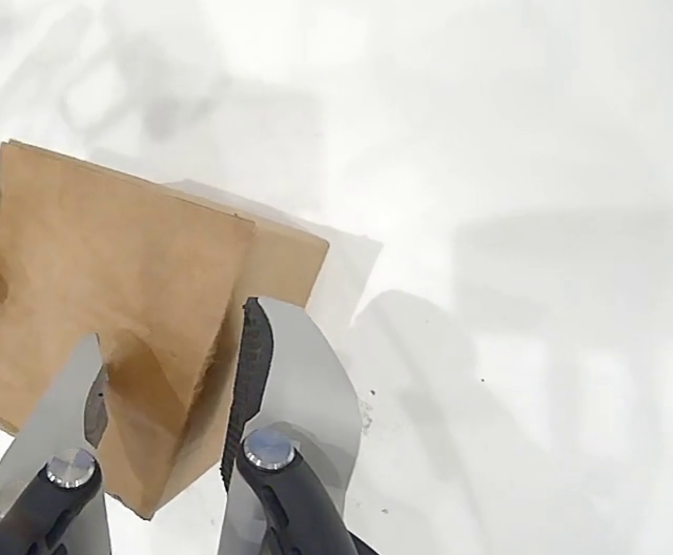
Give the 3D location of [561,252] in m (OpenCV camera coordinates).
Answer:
(0.064, -0.007, 0.173)

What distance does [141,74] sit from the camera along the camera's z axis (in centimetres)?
20.2

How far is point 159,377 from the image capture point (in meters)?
0.110

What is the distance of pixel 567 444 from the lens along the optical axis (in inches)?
6.77

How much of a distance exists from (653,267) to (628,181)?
0.083 feet

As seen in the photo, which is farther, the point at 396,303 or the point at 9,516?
the point at 396,303

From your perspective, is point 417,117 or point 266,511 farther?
point 417,117

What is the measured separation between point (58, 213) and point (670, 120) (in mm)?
170

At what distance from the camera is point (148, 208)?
0.110m

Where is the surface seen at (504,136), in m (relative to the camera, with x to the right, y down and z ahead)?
(0.048, -0.043, 0.176)

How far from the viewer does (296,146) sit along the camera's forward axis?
0.621 ft

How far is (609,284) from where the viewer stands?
0.559ft

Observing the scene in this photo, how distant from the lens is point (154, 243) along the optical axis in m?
0.110

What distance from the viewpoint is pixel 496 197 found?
177mm

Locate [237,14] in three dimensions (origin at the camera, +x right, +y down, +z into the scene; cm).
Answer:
(-3.9, -9.9, 19.3)

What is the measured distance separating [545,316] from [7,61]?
0.252m

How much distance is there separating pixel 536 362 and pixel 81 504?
0.144 m

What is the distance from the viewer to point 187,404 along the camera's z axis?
0.356 feet

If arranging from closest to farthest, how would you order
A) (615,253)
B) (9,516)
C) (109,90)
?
(9,516) < (615,253) < (109,90)

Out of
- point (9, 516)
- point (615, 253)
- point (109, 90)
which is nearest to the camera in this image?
point (9, 516)

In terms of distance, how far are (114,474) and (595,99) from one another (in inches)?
6.79

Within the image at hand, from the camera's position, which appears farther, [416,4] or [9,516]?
[416,4]

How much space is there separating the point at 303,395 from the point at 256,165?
119 millimetres
